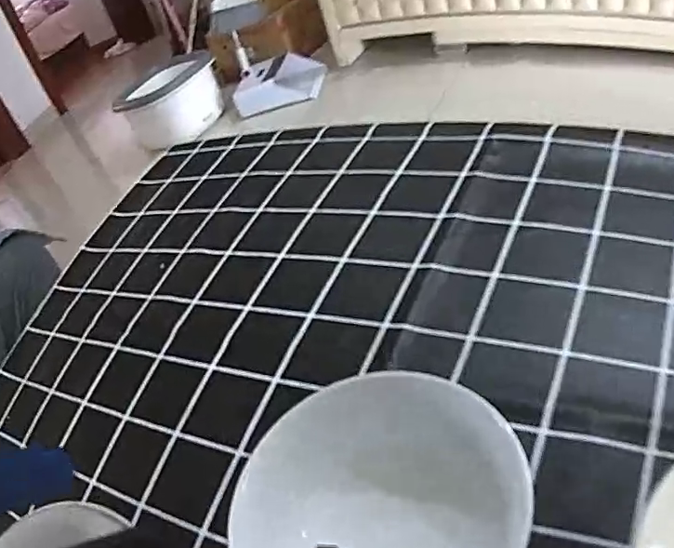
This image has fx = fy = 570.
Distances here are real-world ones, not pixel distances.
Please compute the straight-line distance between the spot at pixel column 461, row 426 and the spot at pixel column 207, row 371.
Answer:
about 7.5 in
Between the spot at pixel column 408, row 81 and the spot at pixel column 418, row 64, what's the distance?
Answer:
about 4.4 in
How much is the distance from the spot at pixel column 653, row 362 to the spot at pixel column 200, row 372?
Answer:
about 10.3 in
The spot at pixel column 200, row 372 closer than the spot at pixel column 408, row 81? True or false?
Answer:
true
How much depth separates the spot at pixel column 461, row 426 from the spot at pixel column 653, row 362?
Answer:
about 1.5 in
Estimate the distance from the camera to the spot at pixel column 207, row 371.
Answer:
about 13.7 in
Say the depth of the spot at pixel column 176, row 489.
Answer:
about 11.5 in
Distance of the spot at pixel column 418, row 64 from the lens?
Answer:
about 63.1 in
